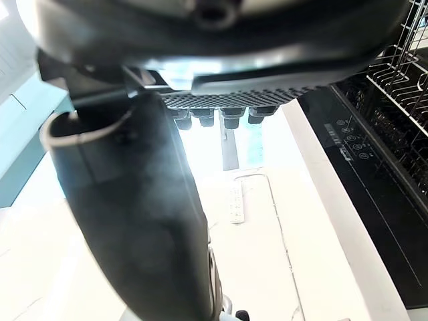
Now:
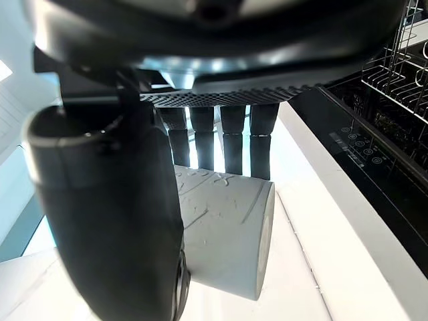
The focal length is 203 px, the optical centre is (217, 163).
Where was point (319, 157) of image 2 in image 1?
[310, 146]
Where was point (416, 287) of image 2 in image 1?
[375, 272]
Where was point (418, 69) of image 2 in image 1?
[422, 73]
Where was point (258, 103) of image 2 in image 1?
on the gripper
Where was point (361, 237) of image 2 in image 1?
[334, 223]
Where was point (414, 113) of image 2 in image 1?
[409, 116]
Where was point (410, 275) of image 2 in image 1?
[371, 261]
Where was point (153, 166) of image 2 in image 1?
moved
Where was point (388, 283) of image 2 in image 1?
[349, 265]
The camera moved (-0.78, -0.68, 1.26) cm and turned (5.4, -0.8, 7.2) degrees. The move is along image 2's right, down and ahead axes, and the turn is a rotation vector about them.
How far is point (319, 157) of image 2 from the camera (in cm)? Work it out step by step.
Same point in image 1: (310, 146)
Lens distortion: small
Without the rotation = (310, 146) rotated by (-5.4, 0.8, -7.2) degrees = (311, 153)
Shift in x = 311 - 319 = -8 px, too small to triangulate
Depth: about 36.9 cm
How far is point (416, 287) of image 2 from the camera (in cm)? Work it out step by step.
Same point in image 1: (375, 272)
Lens distortion: too large to triangulate
Depth: about 21.0 cm
